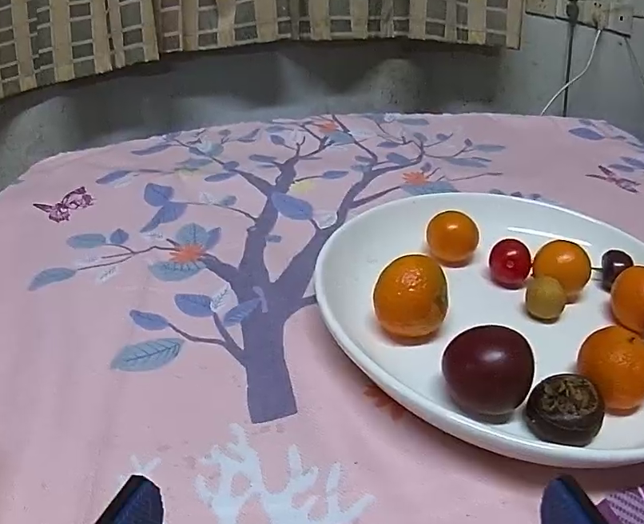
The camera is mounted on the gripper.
1. Between the surface at 485,124 and the surface at 13,377, which is nearer the lens? Tell me briefly.
Should be the surface at 13,377.
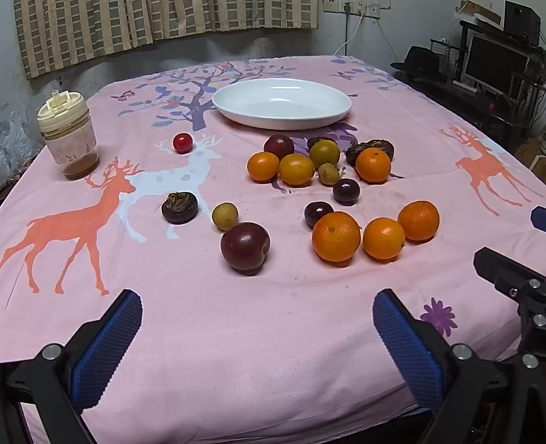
2. Between the surface at 312,362 and the surface at 158,153, which is nearer the lens? Tell me briefly.
Should be the surface at 312,362.
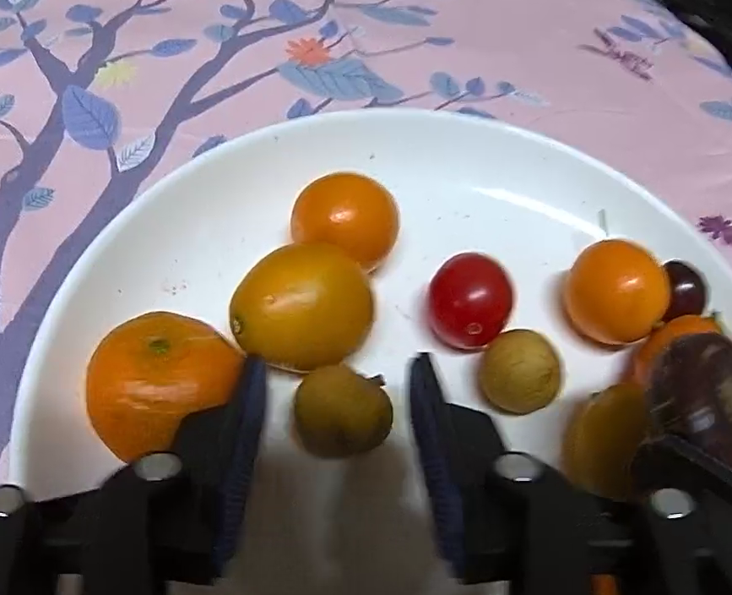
3. Between the surface at 675,156 and the surface at 468,238, which is nearer the lens? Tell me briefly.
Should be the surface at 468,238.
